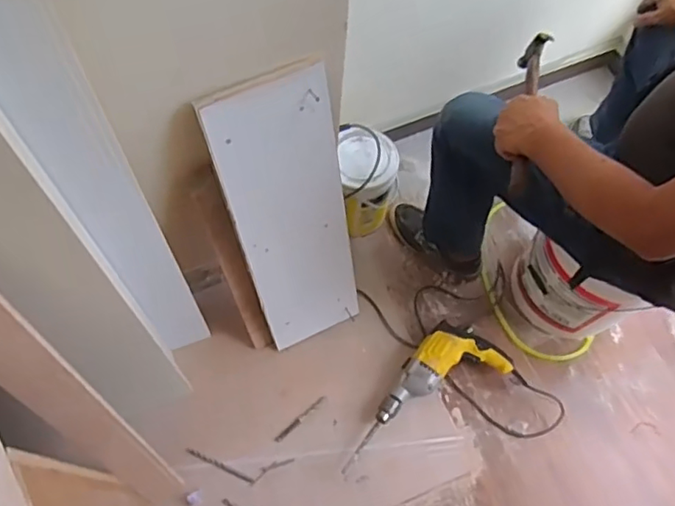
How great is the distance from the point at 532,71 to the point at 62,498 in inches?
39.09

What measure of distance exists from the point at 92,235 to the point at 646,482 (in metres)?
1.223

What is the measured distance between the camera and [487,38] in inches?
51.76

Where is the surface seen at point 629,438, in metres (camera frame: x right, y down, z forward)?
(0.645, 0.412, 1.293)

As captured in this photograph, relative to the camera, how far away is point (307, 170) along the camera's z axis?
3.379ft

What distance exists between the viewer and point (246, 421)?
124.1 centimetres

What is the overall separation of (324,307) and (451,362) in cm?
30.1

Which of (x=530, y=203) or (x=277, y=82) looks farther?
(x=530, y=203)

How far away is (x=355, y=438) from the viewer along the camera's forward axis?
4.052 feet

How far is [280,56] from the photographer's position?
893 millimetres

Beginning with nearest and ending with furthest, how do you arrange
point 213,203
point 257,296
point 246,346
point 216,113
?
point 216,113 < point 213,203 < point 257,296 < point 246,346

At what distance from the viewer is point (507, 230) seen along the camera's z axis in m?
1.513

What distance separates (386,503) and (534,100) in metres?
0.838

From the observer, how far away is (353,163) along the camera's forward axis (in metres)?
1.338

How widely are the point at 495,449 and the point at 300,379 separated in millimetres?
457

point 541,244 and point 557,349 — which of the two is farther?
point 557,349

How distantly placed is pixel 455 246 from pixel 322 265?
31.3cm

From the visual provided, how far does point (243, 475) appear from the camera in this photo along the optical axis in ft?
3.952

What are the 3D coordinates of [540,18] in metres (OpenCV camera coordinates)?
(0.442, -0.511, 1.327)

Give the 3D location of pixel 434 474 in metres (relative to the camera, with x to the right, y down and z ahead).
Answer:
(0.209, 0.478, 1.234)

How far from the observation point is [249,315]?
1.230m

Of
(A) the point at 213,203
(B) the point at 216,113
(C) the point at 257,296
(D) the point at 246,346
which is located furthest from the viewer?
(D) the point at 246,346

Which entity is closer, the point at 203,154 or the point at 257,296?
the point at 203,154
